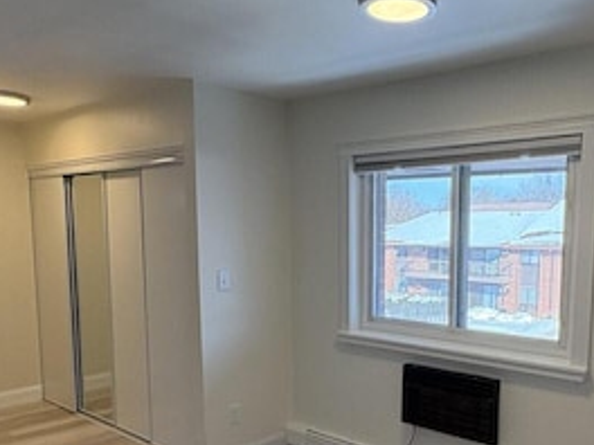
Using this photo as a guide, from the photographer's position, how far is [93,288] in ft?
15.2

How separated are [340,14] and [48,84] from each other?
1990 millimetres

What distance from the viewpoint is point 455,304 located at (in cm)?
312

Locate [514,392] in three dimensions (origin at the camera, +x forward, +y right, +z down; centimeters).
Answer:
(274, 106, 83)

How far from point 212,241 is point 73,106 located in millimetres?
1515

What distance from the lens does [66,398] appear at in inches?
190

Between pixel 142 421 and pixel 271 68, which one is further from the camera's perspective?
pixel 142 421

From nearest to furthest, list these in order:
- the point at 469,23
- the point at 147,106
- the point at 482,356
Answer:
the point at 469,23 < the point at 482,356 < the point at 147,106

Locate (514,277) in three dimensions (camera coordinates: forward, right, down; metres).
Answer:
(2.88, 1.09, 0.28)

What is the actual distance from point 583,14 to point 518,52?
496 mm

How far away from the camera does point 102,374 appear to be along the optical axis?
4675 mm

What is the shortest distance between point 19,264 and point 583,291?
13.8 feet

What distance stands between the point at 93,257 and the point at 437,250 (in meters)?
2.59

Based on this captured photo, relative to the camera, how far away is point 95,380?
15.5 feet

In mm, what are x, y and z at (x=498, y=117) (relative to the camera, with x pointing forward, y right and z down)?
(2832, 963, -481)

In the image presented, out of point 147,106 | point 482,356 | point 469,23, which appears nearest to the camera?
point 469,23

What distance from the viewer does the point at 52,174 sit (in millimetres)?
4744

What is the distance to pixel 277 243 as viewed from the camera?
3870mm

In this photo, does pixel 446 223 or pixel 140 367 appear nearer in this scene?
pixel 446 223

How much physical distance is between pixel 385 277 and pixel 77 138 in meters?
2.31

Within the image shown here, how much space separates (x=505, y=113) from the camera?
9.22ft

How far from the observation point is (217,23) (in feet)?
8.38
